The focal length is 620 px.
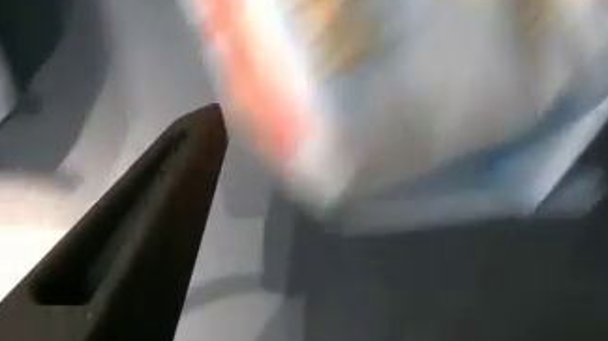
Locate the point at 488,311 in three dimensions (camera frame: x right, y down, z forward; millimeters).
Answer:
(62, 48, 207)

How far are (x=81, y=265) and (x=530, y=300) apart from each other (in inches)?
6.38

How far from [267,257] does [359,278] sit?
0.03 meters

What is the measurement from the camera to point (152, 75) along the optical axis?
19.2 cm

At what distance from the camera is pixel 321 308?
20.1 centimetres

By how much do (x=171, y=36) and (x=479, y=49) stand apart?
10.7cm

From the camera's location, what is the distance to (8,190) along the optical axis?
19.2 cm

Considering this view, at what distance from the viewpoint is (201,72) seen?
191 mm

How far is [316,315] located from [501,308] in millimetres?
63

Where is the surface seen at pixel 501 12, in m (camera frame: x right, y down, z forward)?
(0.037, -0.030, 0.113)

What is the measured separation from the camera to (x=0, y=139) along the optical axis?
7.56 inches

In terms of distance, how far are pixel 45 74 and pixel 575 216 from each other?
174 mm

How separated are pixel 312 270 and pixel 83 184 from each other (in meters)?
0.07

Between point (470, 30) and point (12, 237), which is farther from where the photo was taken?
point (12, 237)

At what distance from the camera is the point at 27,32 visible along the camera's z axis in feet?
0.63

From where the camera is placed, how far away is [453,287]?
206mm

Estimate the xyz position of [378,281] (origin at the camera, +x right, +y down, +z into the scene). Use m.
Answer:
(0.023, 0.036, 0.203)

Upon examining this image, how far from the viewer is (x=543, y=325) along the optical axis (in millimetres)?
210

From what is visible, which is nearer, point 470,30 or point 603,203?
point 470,30

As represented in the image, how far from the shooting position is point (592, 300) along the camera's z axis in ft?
0.69
